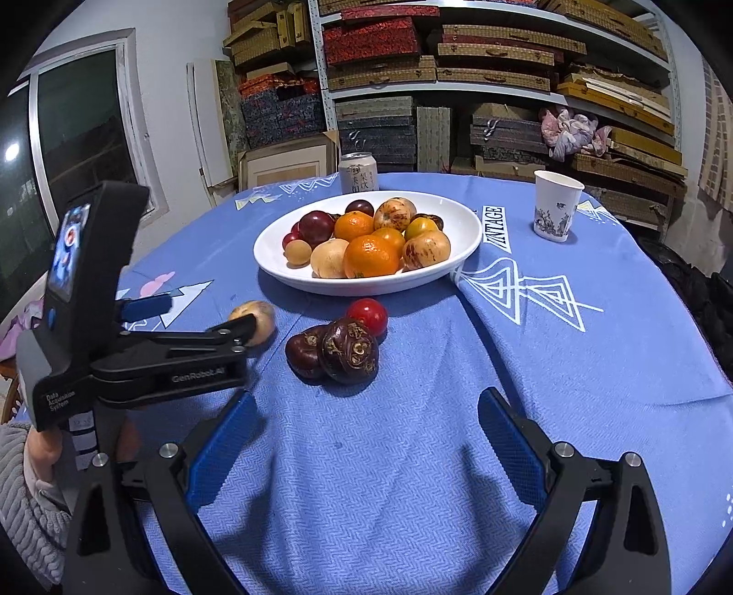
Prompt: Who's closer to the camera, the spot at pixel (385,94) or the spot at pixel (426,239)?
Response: the spot at pixel (426,239)

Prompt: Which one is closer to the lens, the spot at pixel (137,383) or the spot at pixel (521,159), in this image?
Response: the spot at pixel (137,383)

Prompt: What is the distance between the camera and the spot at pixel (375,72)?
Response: approx. 0.953 meters

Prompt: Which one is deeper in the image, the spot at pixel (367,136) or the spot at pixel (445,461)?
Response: the spot at pixel (367,136)

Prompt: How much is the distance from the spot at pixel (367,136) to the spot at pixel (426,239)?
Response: approx. 1.289 meters

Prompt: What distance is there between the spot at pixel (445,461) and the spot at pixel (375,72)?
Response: approx. 1.450 meters

